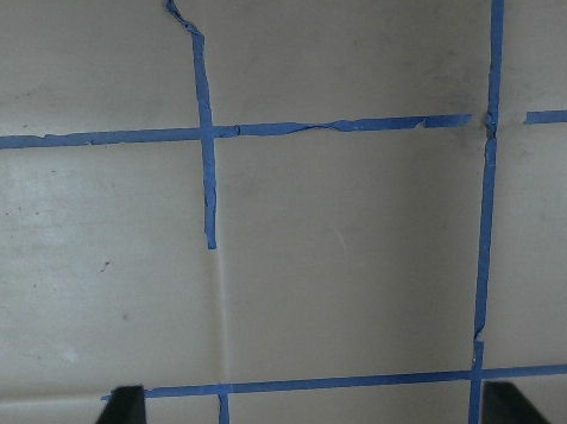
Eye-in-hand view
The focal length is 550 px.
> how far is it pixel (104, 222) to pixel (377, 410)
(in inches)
12.2
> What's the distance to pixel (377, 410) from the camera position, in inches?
21.1
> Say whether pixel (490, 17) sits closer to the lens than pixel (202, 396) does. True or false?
true
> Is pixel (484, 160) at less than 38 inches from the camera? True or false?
true
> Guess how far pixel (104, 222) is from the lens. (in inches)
18.5
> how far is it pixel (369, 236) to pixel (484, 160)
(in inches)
4.6
